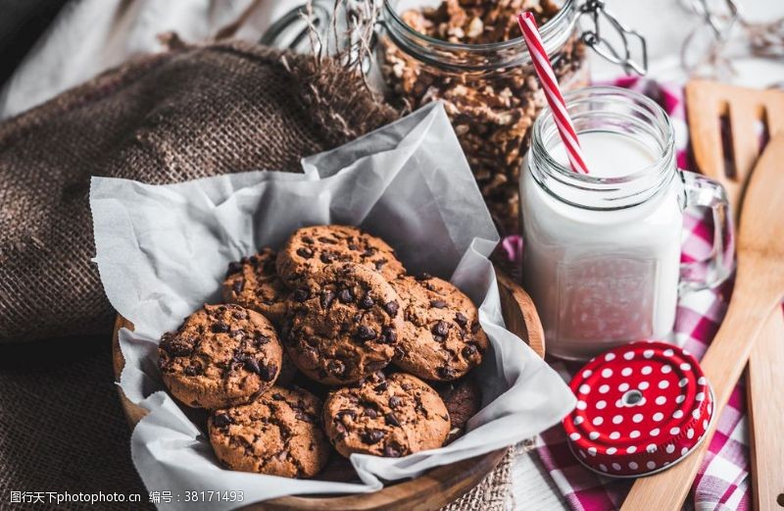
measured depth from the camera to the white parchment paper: 71.8 cm
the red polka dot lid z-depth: 67.8 cm
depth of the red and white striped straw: 65.7 cm
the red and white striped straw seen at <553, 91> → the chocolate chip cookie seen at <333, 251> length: 13.4 cm
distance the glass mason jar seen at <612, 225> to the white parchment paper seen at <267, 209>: 18.3 cm
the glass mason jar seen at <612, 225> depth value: 65.9 cm
